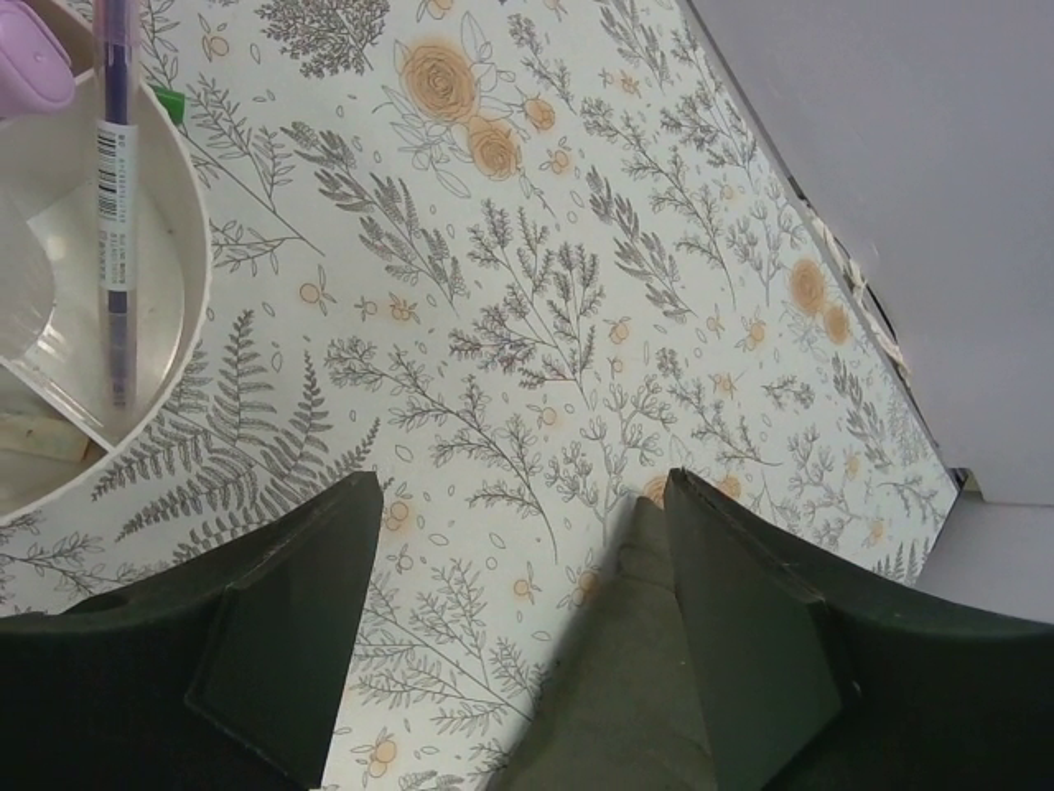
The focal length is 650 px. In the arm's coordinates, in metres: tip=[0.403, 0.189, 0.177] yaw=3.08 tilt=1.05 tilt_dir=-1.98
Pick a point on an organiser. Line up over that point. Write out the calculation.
Organiser: at (167, 248)
Spot straight below the gripper: (340, 472)
Offset right in the picture ~ -0.072 m
Offset up in the picture ~ 0.069 m
Picture right, in the arm's axes = (cos(yaw), sin(yaw)) = (cos(3.08), sin(3.08)) = (-0.998, 0.062)
Picture up, in the arm's axes = (-sin(yaw), cos(yaw)) = (-0.062, -0.998)
Move = offset right * picture right + offset up * picture up = -0.072 * (-0.998, 0.062) + 0.069 * (-0.062, -0.998) = (0.068, -0.073) m
Goal = tip + move = (0.403, 0.189) + (0.068, -0.073) = (0.471, 0.116) m
Length of the move = sqrt(0.068**2 + (-0.073)**2) = 0.100 m
Lined up before moving (within 0.02 m)? 0.100 >= 0.02, so no
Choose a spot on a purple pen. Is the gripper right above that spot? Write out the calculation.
Purple pen: at (114, 183)
Spot straight below the gripper: (340, 472)
Offset right in the picture ~ -0.086 m
Offset up in the picture ~ 0.080 m
Picture right, in the arm's axes = (cos(yaw), sin(yaw)) = (cos(3.08), sin(3.08)) = (-0.998, 0.062)
Picture up, in the arm's axes = (-sin(yaw), cos(yaw)) = (-0.062, -0.998)
Move = offset right * picture right + offset up * picture up = -0.086 * (-0.998, 0.062) + 0.080 * (-0.062, -0.998) = (0.081, -0.085) m
Goal = tip + move = (0.403, 0.189) + (0.081, -0.085) = (0.484, 0.104) m
Length of the move = sqrt(0.081**2 + (-0.085)**2) = 0.117 m
Lined up (within 0.02 m)? 0.117 >= 0.02, so no
